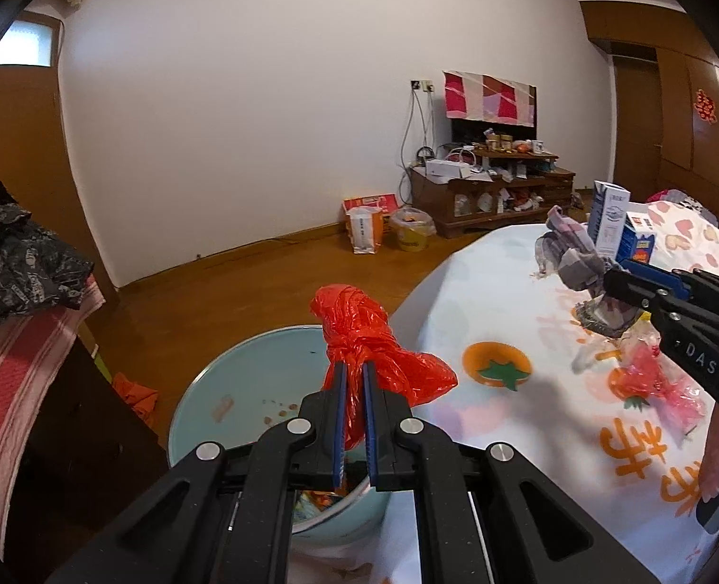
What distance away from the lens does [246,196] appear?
1802 millimetres

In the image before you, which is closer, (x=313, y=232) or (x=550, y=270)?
(x=550, y=270)

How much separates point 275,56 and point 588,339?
205.1cm

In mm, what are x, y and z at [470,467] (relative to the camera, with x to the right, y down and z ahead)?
(31, 48, 65)

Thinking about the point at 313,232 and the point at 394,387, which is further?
the point at 313,232

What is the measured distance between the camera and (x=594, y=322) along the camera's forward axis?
0.451ft

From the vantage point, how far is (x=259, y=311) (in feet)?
4.730

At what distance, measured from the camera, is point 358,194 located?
2.042 m

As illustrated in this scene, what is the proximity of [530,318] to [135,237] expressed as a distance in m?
2.296

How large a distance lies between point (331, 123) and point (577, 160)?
2.846m

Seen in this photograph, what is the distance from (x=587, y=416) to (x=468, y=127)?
7.234ft

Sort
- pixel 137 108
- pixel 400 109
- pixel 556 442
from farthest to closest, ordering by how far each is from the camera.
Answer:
pixel 400 109, pixel 137 108, pixel 556 442

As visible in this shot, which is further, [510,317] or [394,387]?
[510,317]

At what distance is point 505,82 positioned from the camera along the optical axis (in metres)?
1.649

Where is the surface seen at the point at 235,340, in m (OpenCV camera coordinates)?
(-0.577, 0.224, 1.271)

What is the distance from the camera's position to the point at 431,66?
1631 millimetres

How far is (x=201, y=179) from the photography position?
1.629m

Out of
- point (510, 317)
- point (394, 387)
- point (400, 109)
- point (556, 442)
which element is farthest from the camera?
point (400, 109)

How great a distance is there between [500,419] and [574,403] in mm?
76

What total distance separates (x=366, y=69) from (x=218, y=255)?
65.93 inches

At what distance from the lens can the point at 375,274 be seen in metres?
1.601

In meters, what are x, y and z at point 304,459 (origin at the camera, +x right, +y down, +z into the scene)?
(-0.014, 0.044, 0.068)

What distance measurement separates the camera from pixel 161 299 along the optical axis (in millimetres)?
1627
